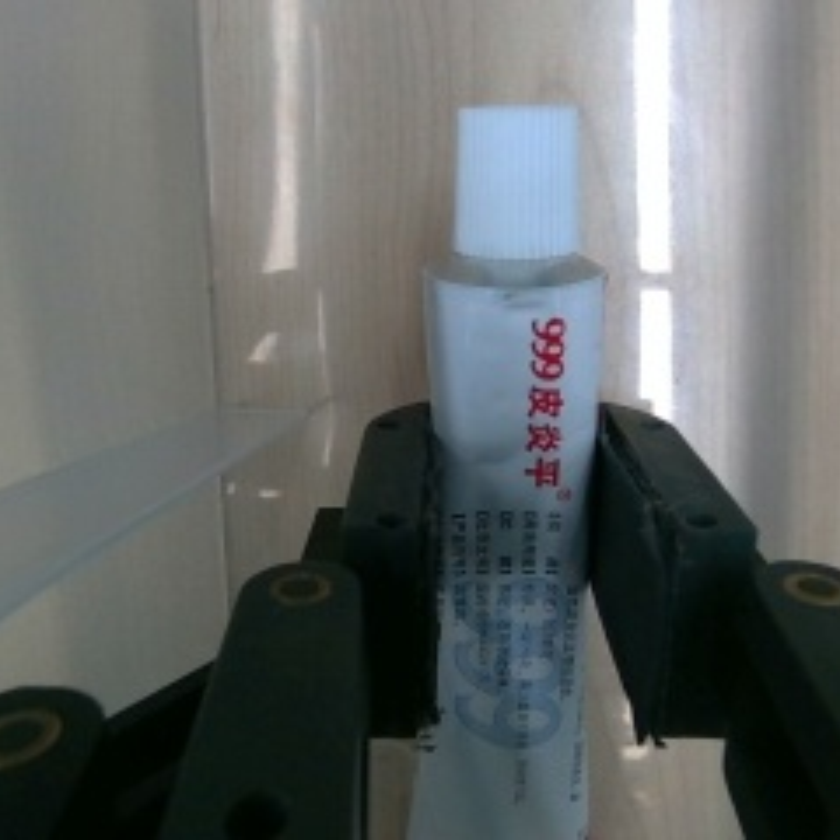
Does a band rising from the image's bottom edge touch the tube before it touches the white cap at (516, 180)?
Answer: yes
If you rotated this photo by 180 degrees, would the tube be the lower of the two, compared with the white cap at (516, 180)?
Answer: no
